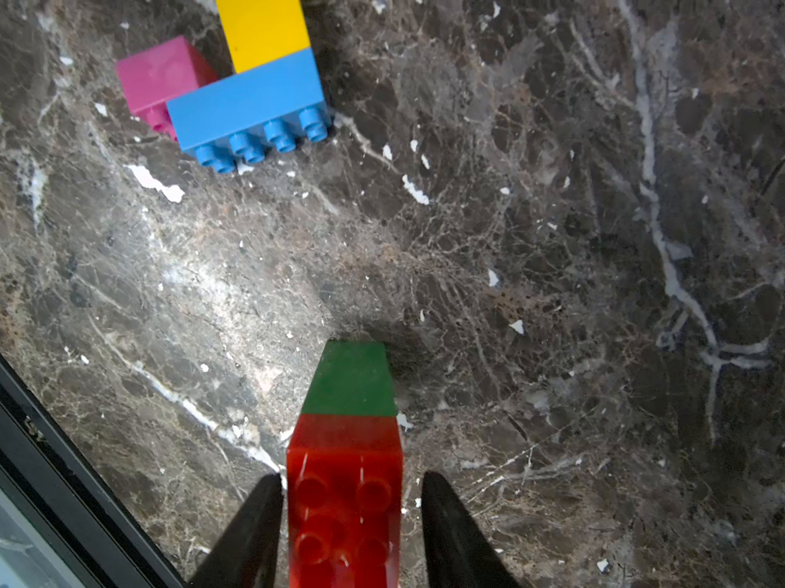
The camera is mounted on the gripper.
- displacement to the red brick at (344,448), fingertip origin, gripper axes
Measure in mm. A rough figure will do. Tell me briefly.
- 1 millimetre left, 15 millimetres up and 1 millimetre forward in the gripper frame.
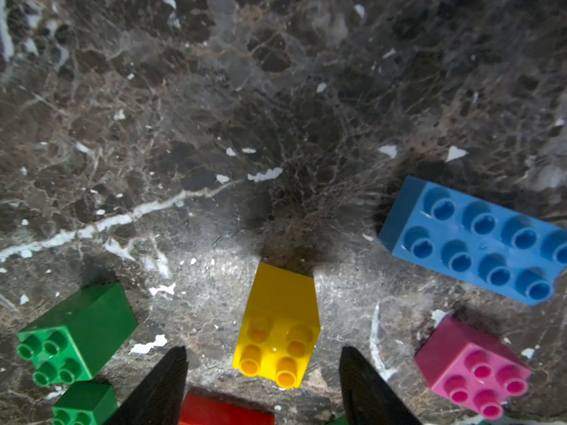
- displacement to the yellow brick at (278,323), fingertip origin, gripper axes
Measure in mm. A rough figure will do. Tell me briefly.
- 6 millimetres right, 7 millimetres up and 8 millimetres forward in the gripper frame.
